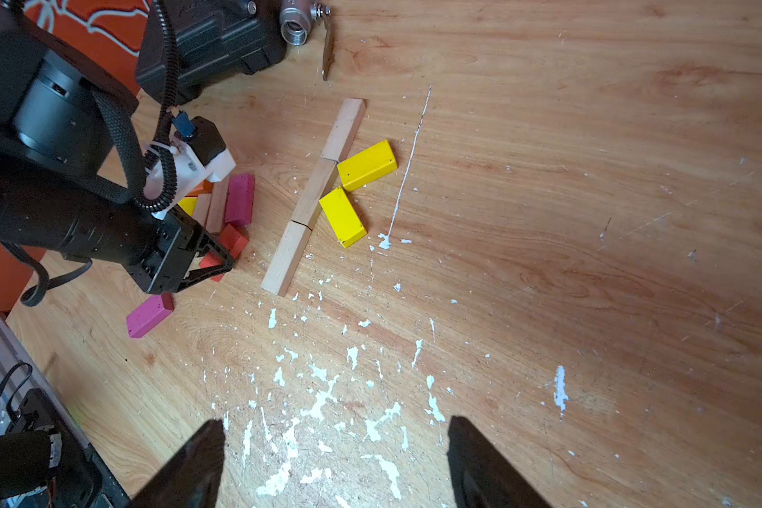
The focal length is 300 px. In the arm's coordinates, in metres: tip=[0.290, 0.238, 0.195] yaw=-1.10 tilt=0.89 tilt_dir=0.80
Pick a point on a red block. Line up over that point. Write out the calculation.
Red block: at (231, 238)
Where the gripper would land: (419, 404)
Error right in the image ~ -0.204 m
Error up in the image ~ 0.166 m
Image right, in the arm's axes = (cos(yaw), sin(yaw)) = (cos(-1.10), sin(-1.10)) = (0.454, -0.891)
Image up, in the arm's axes = (-sin(yaw), cos(yaw)) = (0.891, 0.454)
Move = error right * image right + error up * image up = -0.204 * (0.454, -0.891) + 0.166 * (0.891, 0.454) = (0.055, 0.257) m
Target = tip + move = (0.290, 0.238) + (0.055, 0.257) = (0.345, 0.495) m
Distance to move = sqrt(0.055**2 + 0.257**2) = 0.263 m
Lined up already (within 0.02 m)? 0.263 >= 0.02, so no
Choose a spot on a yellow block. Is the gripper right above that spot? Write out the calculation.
Yellow block: at (365, 167)
Where the gripper would land: (419, 404)
Error right in the image ~ -0.034 m
Error up in the image ~ 0.216 m
Image right, in the arm's axes = (cos(yaw), sin(yaw)) = (cos(-1.10), sin(-1.10)) = (0.454, -0.891)
Image up, in the arm's axes = (-sin(yaw), cos(yaw)) = (0.891, 0.454)
Move = error right * image right + error up * image up = -0.034 * (0.454, -0.891) + 0.216 * (0.891, 0.454) = (0.177, 0.128) m
Target = tip + move = (0.290, 0.238) + (0.177, 0.128) = (0.467, 0.366) m
Distance to move = sqrt(0.177**2 + 0.128**2) = 0.218 m
Lined up (within 0.02 m)? 0.218 >= 0.02, so no
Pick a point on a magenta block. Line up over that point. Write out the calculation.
Magenta block: at (243, 184)
Where the gripper would land: (419, 404)
Error right in the image ~ -0.194 m
Error up in the image ~ 0.234 m
Image right, in the arm's axes = (cos(yaw), sin(yaw)) = (cos(-1.10), sin(-1.10)) = (0.454, -0.891)
Image up, in the arm's axes = (-sin(yaw), cos(yaw)) = (0.891, 0.454)
Move = error right * image right + error up * image up = -0.194 * (0.454, -0.891) + 0.234 * (0.891, 0.454) = (0.120, 0.279) m
Target = tip + move = (0.290, 0.238) + (0.120, 0.279) = (0.410, 0.517) m
Distance to move = sqrt(0.120**2 + 0.279**2) = 0.304 m
Lined up already (within 0.02 m)? 0.304 >= 0.02, so no
